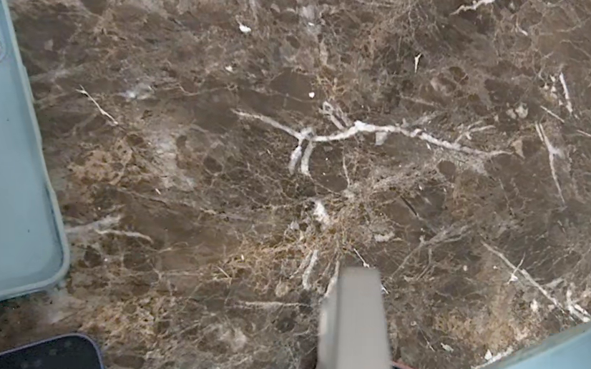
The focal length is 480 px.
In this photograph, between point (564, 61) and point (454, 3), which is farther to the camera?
point (564, 61)

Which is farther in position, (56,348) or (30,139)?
(30,139)

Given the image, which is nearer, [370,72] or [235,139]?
[235,139]

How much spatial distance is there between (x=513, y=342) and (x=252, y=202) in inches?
8.17

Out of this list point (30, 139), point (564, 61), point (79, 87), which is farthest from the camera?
point (564, 61)

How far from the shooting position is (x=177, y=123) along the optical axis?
0.943 feet

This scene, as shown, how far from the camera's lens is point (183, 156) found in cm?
28.2

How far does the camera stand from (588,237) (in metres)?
0.387

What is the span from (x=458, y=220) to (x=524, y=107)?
0.139 meters

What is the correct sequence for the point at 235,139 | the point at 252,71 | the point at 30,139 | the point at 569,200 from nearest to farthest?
the point at 30,139, the point at 235,139, the point at 252,71, the point at 569,200

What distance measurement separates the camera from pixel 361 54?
35.7cm

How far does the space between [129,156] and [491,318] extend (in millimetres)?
254

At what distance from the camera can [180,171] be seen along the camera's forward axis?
0.278 m

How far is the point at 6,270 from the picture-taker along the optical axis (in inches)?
9.13

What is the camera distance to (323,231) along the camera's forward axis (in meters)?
0.297

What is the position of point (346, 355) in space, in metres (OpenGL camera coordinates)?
(0.008, -0.025, -0.072)

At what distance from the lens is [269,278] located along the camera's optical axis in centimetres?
27.4

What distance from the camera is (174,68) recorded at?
0.299 metres

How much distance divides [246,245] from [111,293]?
7.2 cm

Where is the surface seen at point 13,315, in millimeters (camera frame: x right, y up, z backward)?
(-125, -57, -229)

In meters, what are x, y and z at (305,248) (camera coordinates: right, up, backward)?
(0.007, -0.037, -0.289)

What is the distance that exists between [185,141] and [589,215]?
13.47 inches

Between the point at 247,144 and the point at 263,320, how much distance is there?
9.8cm
